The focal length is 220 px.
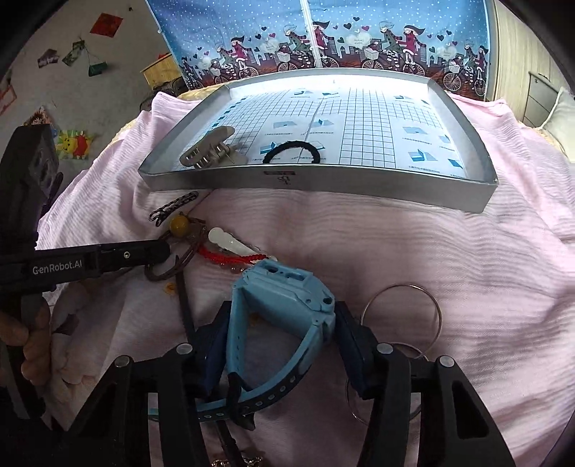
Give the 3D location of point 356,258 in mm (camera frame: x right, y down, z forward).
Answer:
(42, 5, 125)

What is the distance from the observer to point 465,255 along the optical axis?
0.345ft

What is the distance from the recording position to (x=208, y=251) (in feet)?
0.474

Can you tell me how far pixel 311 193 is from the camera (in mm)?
162

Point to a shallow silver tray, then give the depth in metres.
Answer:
[323, 181], 0.149 metres

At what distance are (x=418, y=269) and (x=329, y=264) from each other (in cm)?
5.3

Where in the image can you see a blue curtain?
[334,36]

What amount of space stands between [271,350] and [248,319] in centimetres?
2.0

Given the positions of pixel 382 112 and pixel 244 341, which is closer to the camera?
pixel 244 341

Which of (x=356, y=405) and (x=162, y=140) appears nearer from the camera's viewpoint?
(x=356, y=405)

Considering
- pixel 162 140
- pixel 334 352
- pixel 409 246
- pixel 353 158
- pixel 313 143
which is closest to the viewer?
pixel 334 352

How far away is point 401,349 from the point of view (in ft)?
0.293

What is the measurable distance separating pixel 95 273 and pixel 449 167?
27.9 centimetres

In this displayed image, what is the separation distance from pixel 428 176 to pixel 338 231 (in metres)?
0.071

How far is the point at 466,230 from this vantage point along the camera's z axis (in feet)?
0.378

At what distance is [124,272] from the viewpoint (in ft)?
0.471

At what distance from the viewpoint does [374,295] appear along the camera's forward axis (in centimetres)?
10.9

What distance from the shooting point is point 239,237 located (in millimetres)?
157

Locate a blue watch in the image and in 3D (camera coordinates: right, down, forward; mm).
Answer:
(288, 291), at (2, 18, 97)

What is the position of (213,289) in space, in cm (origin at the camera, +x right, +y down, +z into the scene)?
(-4.4, 2.4, 13.2)
